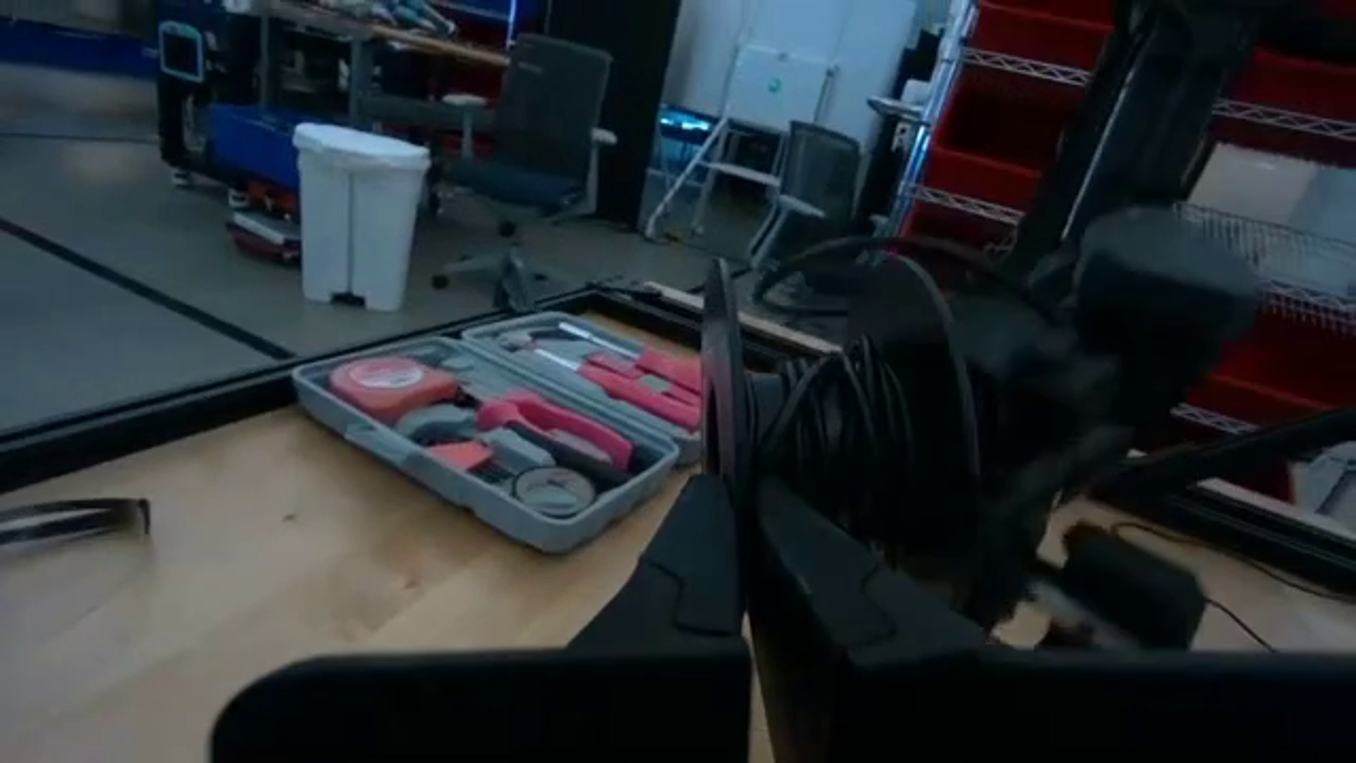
**Compare the white bin near x=365, y=168 with the grey tool case near x=488, y=371: which one is closer to the camera?**
the grey tool case

**Can you estimate how long the white bin near x=365, y=168 is?**
0.58 meters

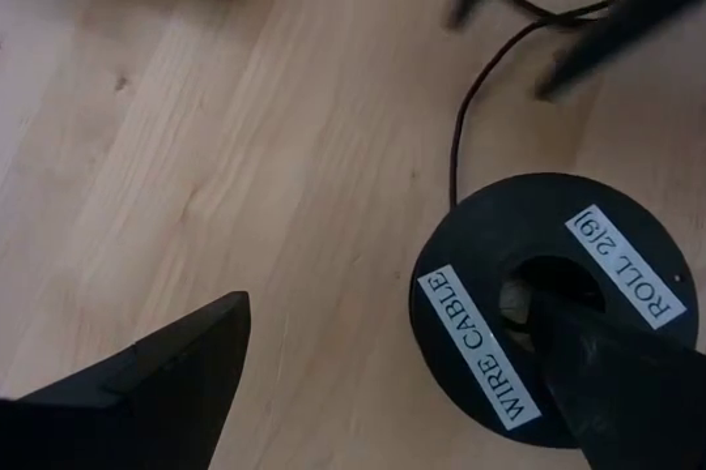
**Can you estimate how long the white label near x=517, y=409 is?**
0.04 meters

